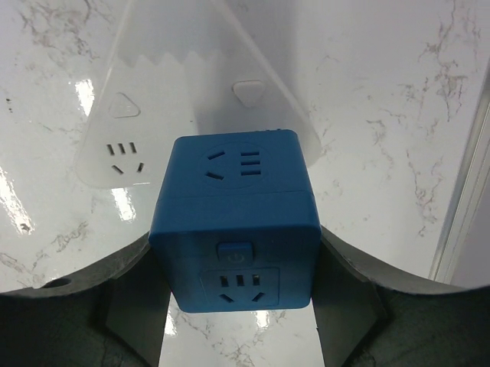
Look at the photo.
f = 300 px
If the picture were mirrored top-to-bottom, would the dark blue socket cube seen at x=235, y=232 then sit nearer the bottom edge than the white power strip?
no

In OpenGL-style texture coordinates with v = 0 at the bottom of the image, which has the smaller v, the white power strip or the dark blue socket cube seen at x=235, y=232?
the dark blue socket cube

Suppose a sound pulse were emitted from the camera. Which would it hit sooner, the white power strip or the dark blue socket cube seen at x=235, y=232?
the dark blue socket cube

If a fog effect that thickens with distance were added to this image, which of the white power strip or the dark blue socket cube seen at x=235, y=232 would stay more clearly visible?
the dark blue socket cube

